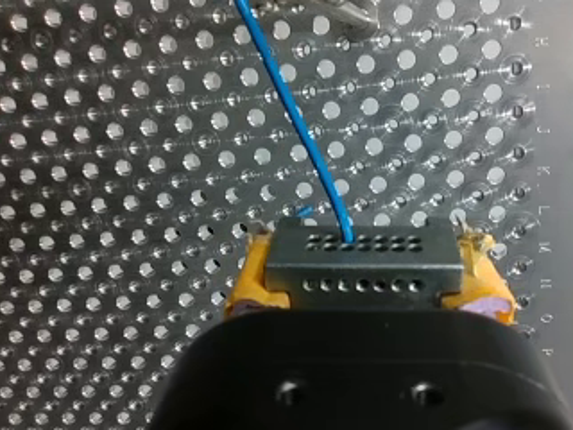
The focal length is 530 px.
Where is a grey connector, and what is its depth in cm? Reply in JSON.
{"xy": [360, 257], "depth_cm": 12.3}
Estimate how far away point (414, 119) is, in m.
0.273
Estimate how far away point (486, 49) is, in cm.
25.8
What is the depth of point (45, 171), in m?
0.308
